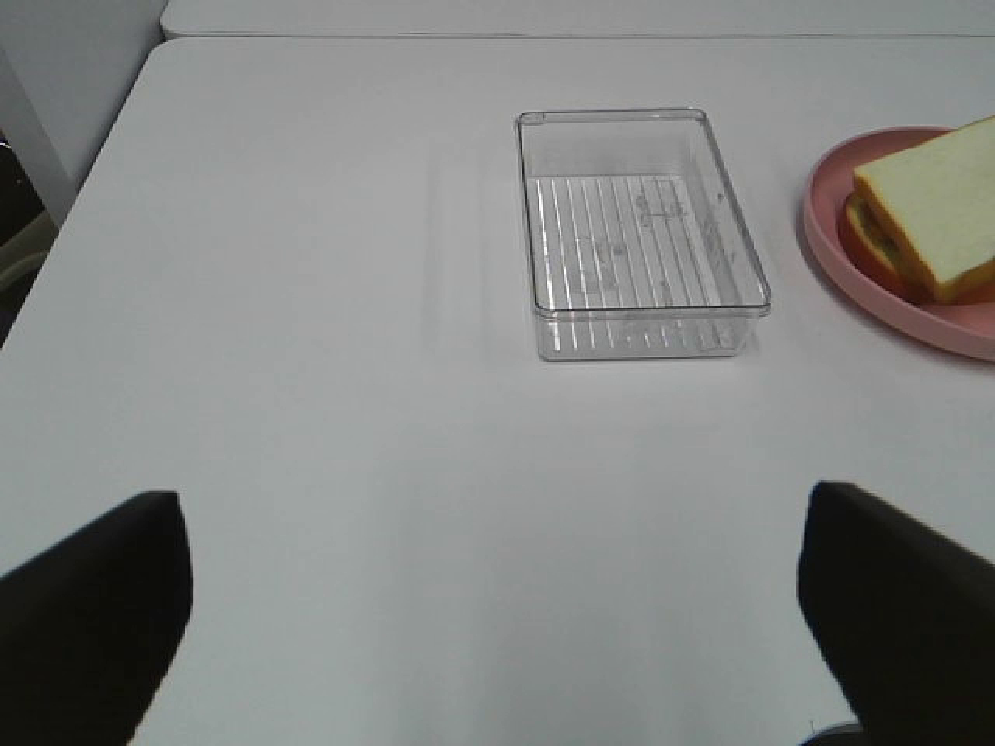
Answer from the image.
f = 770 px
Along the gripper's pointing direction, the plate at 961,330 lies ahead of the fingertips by 0.308 meters.
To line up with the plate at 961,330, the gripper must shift right.
